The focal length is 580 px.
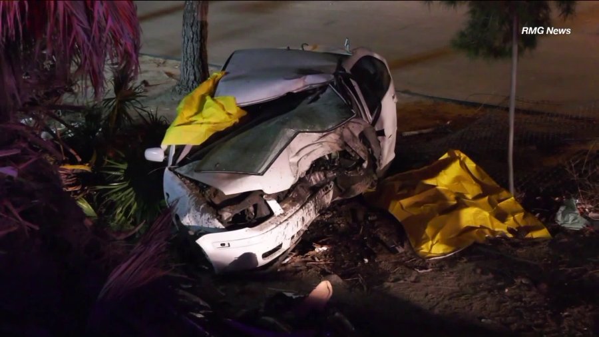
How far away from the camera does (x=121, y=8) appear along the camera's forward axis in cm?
256

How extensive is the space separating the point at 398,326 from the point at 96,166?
128 inches

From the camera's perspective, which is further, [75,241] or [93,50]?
[75,241]

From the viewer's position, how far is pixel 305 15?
1396cm

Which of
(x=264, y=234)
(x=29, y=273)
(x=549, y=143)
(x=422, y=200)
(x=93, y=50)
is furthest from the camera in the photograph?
(x=549, y=143)

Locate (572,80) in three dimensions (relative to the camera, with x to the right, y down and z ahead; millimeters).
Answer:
(3749, -1210, 7918)

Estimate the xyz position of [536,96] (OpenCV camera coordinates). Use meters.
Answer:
(3.23, -0.97, 7.85)

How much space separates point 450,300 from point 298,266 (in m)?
1.21

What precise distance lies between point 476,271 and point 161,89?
20.1 feet

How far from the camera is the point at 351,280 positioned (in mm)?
4457

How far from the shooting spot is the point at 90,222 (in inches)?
141

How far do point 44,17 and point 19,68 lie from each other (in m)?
0.51

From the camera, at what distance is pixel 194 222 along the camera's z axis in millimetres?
4246

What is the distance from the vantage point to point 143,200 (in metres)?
5.18

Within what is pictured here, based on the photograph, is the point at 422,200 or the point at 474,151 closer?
the point at 422,200

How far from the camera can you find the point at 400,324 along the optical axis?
156 inches

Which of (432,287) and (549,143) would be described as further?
(549,143)

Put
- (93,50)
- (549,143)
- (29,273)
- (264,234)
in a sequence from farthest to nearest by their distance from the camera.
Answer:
(549,143), (264,234), (29,273), (93,50)

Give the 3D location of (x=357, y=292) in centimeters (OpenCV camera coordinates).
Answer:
(44, 93, 431)

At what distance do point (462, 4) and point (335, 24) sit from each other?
29.9ft

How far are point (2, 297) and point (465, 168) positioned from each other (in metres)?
3.95

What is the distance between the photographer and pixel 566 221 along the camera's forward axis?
4.89 m

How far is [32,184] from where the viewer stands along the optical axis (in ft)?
10.7
